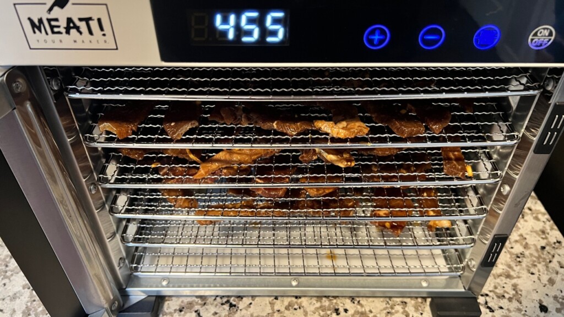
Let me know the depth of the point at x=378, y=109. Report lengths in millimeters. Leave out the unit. 440
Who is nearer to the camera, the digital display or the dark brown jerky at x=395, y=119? digital display
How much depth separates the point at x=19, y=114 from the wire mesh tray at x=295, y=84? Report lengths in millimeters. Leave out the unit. 69
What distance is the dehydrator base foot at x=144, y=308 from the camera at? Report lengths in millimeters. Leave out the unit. 483
